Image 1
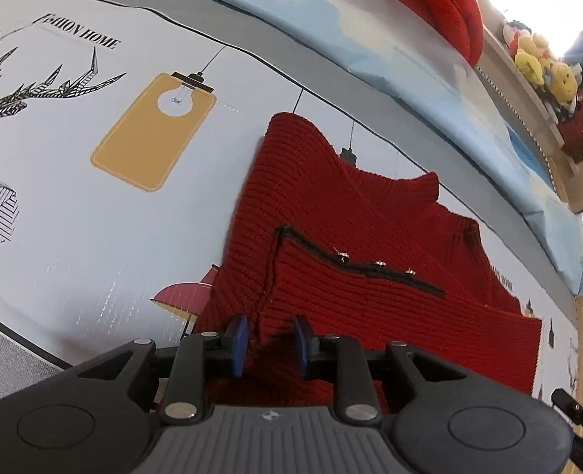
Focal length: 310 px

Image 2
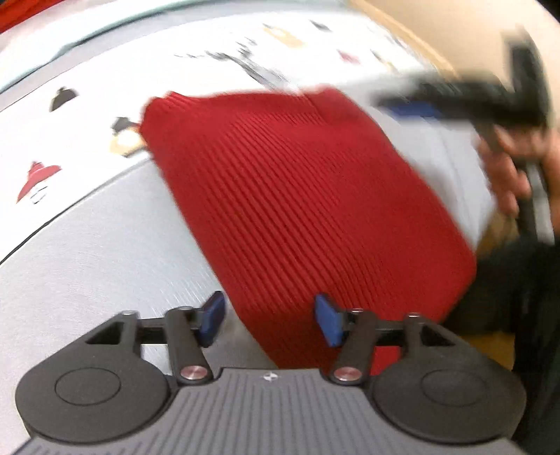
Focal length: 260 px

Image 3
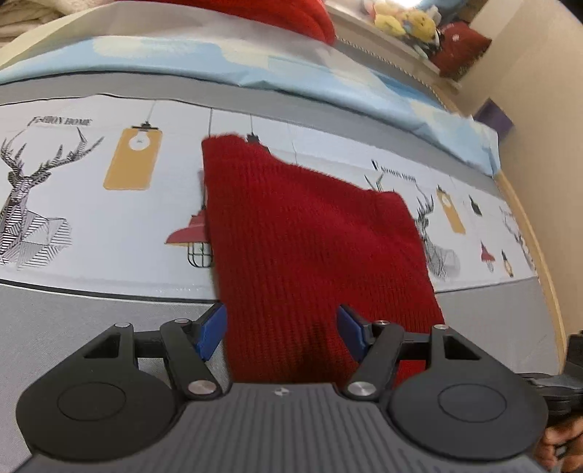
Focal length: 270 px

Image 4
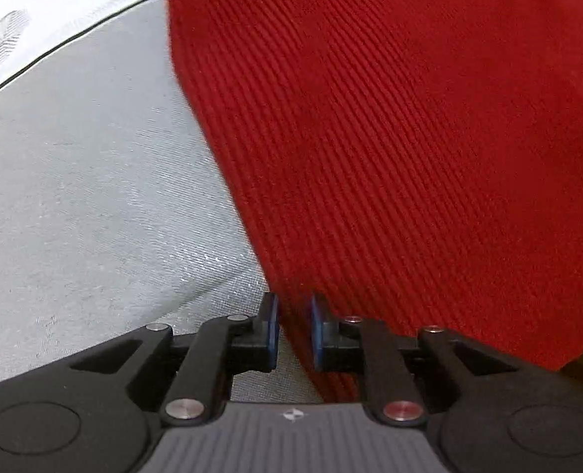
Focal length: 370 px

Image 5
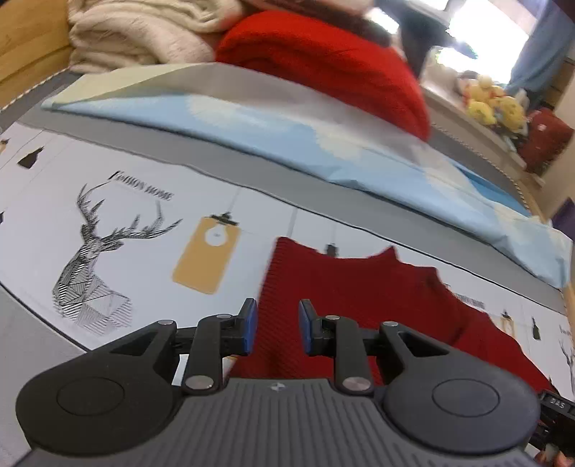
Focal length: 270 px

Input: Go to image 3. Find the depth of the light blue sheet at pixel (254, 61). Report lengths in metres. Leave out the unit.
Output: 0.508
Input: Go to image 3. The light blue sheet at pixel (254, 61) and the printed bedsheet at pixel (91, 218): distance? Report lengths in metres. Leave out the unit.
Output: 0.485
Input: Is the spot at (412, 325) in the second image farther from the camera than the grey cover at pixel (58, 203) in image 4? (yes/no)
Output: No.
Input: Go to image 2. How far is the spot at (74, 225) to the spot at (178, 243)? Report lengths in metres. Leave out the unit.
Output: 0.117
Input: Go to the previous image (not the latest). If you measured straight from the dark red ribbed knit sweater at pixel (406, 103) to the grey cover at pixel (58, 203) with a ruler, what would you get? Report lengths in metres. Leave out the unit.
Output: 0.207
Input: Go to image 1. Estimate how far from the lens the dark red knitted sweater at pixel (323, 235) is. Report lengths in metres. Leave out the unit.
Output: 0.211
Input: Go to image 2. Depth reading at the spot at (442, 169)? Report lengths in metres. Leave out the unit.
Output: 0.355
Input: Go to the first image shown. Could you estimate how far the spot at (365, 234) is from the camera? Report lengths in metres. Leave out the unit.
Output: 0.237
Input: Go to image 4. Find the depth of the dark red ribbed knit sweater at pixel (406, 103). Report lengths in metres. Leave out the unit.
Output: 0.188
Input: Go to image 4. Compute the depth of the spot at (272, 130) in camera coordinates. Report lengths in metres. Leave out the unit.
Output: 0.179
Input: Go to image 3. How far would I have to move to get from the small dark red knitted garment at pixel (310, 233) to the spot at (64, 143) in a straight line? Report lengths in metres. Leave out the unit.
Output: 0.355
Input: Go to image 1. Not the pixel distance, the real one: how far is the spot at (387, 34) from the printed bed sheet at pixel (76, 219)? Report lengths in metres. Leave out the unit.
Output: 0.548
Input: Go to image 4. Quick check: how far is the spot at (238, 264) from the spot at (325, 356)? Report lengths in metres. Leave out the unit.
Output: 0.094
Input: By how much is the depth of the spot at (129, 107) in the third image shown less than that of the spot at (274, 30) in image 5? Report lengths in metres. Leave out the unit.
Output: 0.105
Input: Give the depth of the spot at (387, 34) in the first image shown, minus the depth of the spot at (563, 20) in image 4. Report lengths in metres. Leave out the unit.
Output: 0.225
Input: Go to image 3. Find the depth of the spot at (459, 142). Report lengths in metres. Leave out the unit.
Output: 0.742
